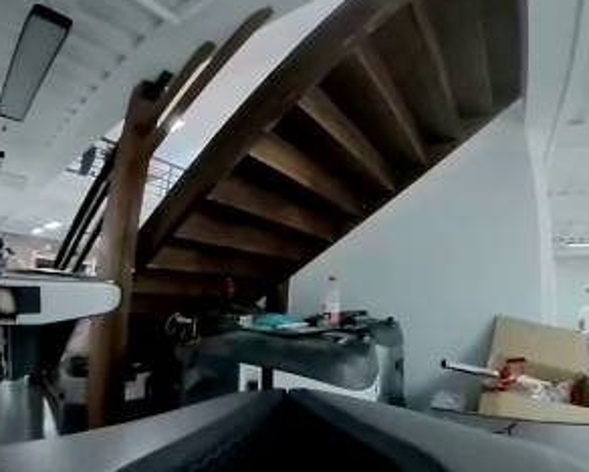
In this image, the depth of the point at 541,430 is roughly 0.7 metres.
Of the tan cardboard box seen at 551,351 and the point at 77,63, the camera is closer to the tan cardboard box seen at 551,351.
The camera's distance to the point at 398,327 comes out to 1.6 metres.
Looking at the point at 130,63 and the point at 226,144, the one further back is the point at 130,63.
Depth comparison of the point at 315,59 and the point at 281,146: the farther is the point at 281,146.
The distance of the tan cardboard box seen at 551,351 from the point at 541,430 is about 1.0 metres.
